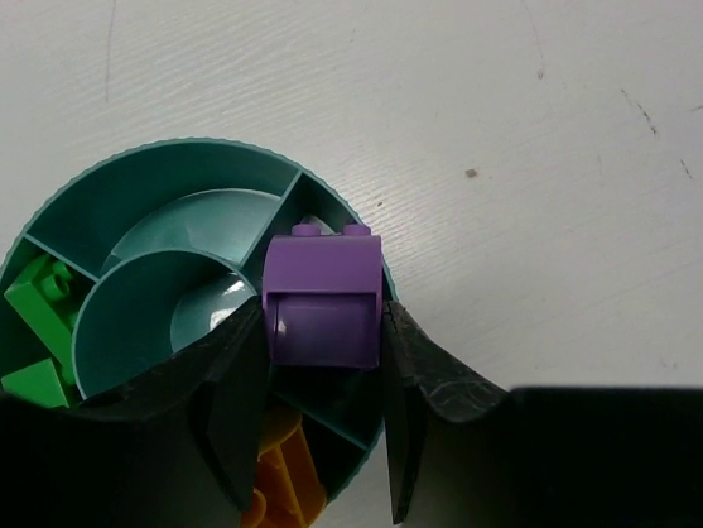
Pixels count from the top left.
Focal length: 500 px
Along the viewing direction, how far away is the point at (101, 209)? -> Maybe 197 millimeters.
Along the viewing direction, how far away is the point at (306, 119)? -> Maybe 280 millimeters.
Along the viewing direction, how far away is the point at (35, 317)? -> Maybe 170 millimeters.
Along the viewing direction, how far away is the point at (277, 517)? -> Maybe 147 millimeters.
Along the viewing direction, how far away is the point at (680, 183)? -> Maybe 288 millimeters.
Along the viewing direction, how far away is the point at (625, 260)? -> Maybe 282 millimeters.
